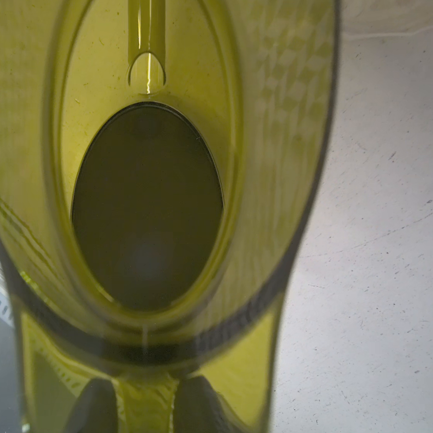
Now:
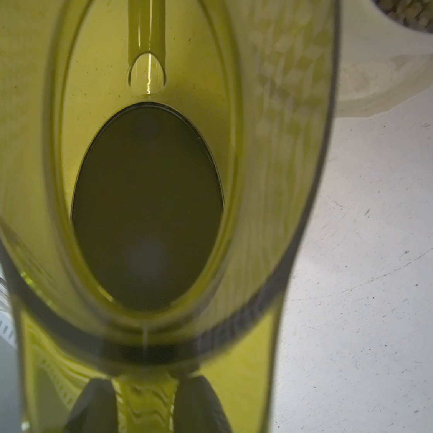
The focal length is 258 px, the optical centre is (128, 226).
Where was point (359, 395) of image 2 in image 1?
[361, 357]
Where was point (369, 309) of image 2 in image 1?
[381, 265]
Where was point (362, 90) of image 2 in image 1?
[406, 4]
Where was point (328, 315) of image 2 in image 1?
[337, 272]
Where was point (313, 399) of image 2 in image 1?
[312, 361]
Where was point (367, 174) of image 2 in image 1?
[397, 110]
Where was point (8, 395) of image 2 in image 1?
out of view
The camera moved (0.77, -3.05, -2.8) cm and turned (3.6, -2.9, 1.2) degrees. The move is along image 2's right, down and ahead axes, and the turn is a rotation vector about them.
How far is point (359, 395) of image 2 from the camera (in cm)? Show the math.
Same point in image 1: (361, 357)
Lens distortion: small, but non-square pixels can throw off triangulation
Estimated depth ≈ 25.4 cm
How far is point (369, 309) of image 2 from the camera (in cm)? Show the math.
Same point in image 1: (381, 265)
Lens distortion: small, but non-square pixels can throw off triangulation
Estimated depth ≈ 23.0 cm
